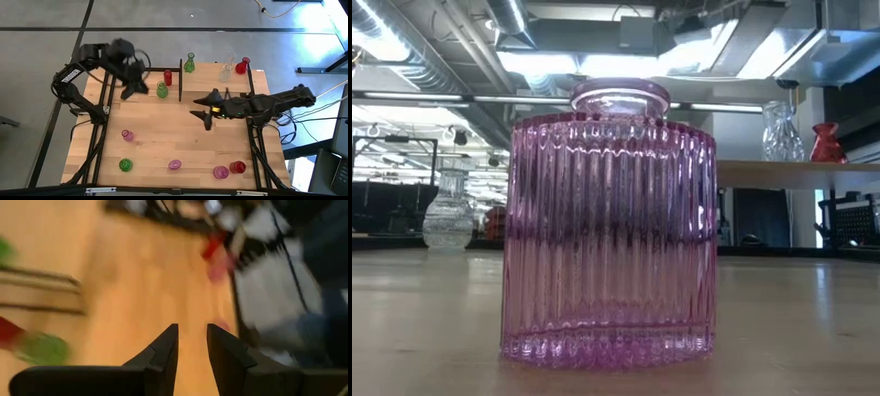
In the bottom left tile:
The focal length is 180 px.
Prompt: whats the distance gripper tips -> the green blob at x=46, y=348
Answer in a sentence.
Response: The distance separating the green blob at x=46, y=348 from the fingertips is 33.9 cm.

